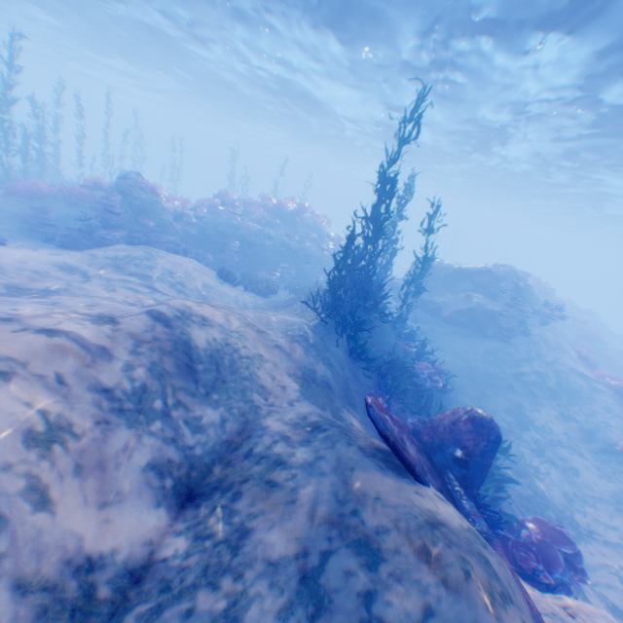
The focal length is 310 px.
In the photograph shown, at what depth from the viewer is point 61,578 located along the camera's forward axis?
2496mm

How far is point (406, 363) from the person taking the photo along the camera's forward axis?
10094 millimetres

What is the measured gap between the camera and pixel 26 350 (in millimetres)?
3273

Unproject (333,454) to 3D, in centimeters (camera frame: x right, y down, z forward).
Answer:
(29, 191, 416)

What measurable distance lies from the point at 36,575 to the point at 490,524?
6924 millimetres

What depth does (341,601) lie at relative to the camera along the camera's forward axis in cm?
266

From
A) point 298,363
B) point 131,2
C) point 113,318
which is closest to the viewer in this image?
point 113,318

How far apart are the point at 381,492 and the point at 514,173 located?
3534 cm

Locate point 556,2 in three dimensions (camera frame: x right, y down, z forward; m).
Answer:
(7.67, -9.68, 9.76)

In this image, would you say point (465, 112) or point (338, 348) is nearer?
point (338, 348)

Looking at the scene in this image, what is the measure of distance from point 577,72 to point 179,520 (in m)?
19.5

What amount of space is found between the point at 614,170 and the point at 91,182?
33.0 meters

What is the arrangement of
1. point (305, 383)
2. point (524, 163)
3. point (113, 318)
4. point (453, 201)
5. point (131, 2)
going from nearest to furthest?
point (113, 318), point (305, 383), point (131, 2), point (524, 163), point (453, 201)

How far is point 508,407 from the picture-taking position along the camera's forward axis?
12922 mm

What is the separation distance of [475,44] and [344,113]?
643 inches

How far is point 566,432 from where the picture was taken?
12.5m

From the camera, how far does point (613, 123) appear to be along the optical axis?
15.6m

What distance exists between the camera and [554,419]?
13.0 m

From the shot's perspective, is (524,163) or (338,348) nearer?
(338,348)

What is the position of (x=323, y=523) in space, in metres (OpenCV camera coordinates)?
(0.13, 2.20, 3.24)

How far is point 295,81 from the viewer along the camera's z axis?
23359 mm

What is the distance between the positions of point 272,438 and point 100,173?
54.1 meters

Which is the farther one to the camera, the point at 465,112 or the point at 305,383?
the point at 465,112
